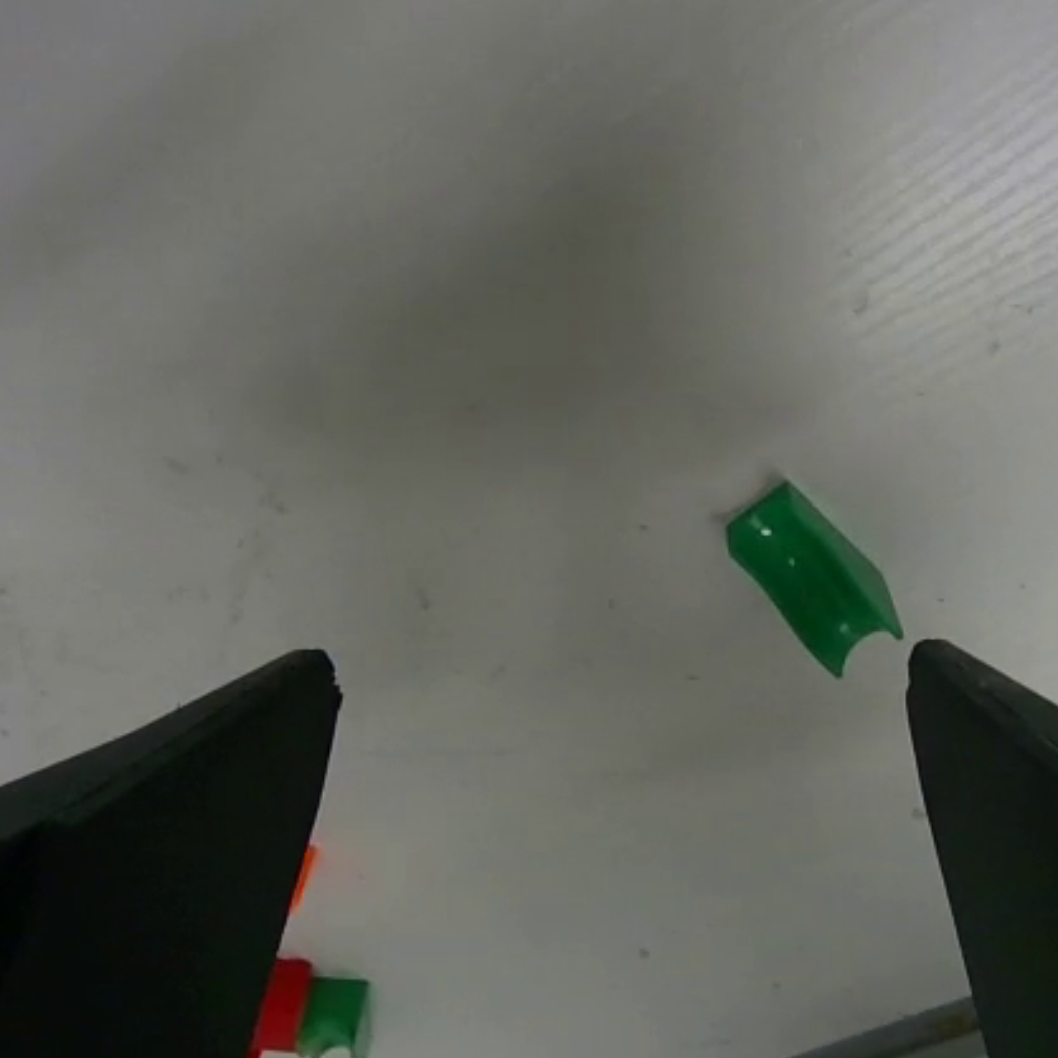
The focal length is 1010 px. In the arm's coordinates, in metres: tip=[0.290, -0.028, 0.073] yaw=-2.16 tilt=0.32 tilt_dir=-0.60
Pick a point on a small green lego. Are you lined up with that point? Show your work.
Small green lego: at (828, 589)
Where the gripper would land: (625, 499)
Offset right in the picture ≈ 0.038 m
Offset up in the picture ≈ -0.013 m
Picture right, in the arm's axes = (cos(yaw), sin(yaw)) = (cos(-2.16), sin(-2.16)) = (-0.556, -0.831)
Picture up, in the arm's axes = (-sin(yaw), cos(yaw)) = (0.831, -0.556)
Move = offset right × picture right + offset up × picture up = 0.038 × (-0.556, -0.831) + (-0.013) × (0.831, -0.556) = (-0.032, -0.024) m
Target = tip + move = (0.290, -0.028) + (-0.032, -0.024) = (0.258, -0.052) m
Length of the move = √((-0.032)² + (-0.024)²) = 0.040 m
Lined up (within 0.02 m)? 0.040 ≥ 0.02, so no
